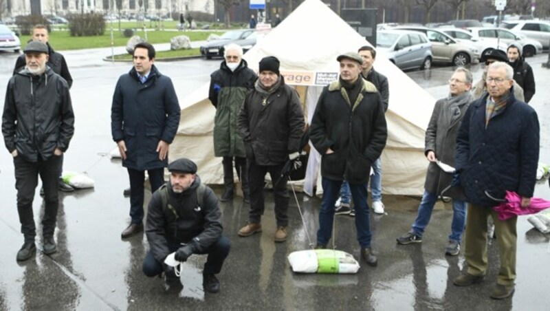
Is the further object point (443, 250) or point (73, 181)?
point (73, 181)

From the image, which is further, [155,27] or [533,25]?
[155,27]

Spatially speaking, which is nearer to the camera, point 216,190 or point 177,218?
point 177,218

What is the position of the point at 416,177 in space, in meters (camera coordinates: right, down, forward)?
(1.83, 0.28, 7.59)

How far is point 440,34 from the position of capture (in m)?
25.7

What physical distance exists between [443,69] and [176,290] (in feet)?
69.0

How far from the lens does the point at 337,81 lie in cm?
532

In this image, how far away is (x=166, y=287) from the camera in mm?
4906

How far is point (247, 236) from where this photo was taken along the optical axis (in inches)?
245

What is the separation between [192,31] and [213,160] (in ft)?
165

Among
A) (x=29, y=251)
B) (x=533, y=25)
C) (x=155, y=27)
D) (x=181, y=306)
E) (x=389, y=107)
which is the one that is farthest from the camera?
(x=155, y=27)

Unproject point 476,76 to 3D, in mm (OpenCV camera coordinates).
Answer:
(7430, -2924, 21750)

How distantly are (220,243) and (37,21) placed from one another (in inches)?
1747

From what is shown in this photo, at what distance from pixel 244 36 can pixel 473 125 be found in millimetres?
25612

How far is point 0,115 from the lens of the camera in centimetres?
1272

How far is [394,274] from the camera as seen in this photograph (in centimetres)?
538

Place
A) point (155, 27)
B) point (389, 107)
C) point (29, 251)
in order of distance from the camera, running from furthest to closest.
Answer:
point (155, 27) → point (389, 107) → point (29, 251)

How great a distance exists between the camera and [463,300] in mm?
4887

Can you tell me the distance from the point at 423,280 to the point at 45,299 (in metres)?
3.23

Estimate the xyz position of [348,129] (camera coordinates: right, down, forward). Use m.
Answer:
(0.65, -0.23, 5.22)

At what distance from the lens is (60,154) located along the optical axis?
18.1ft

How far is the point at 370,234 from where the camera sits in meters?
5.57

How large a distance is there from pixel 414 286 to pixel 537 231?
2.24 m
